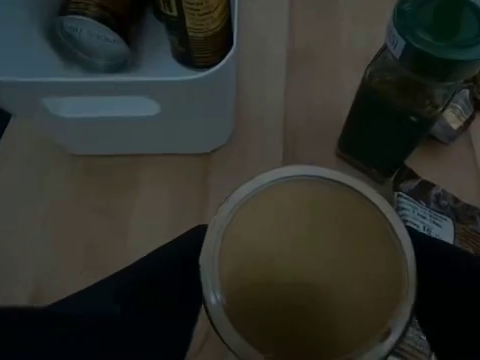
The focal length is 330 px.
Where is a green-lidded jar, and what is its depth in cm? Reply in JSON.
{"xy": [444, 31], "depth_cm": 13.1}
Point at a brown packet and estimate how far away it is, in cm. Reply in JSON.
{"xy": [432, 211], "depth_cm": 19.8}
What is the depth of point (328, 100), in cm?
24.9
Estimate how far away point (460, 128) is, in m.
0.225
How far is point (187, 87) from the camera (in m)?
0.155
